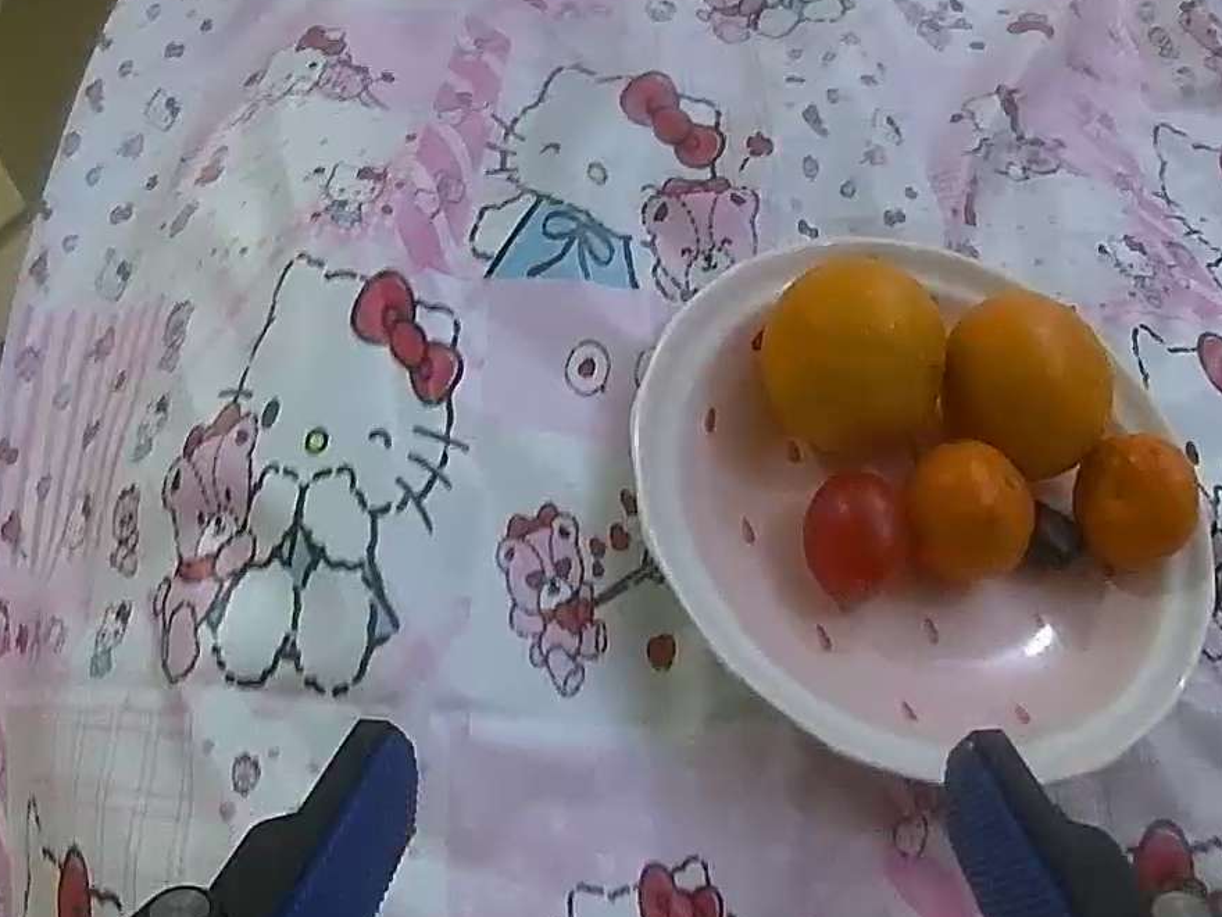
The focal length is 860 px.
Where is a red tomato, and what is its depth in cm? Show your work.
Position in the image: (853, 523)
Opposite edges: (855, 470), (855, 602)
Size in pixels = 602 - 470 = 132 px
True size ~ 3.8 cm
Distance from the camera = focal length * true size / size in pixels = 860 * 3.8 / 132 = 24.8 cm
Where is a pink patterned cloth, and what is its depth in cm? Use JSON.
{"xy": [529, 28], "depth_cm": 35.2}
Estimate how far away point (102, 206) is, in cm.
27.6
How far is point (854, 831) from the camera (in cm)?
22.1
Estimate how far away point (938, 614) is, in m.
0.255
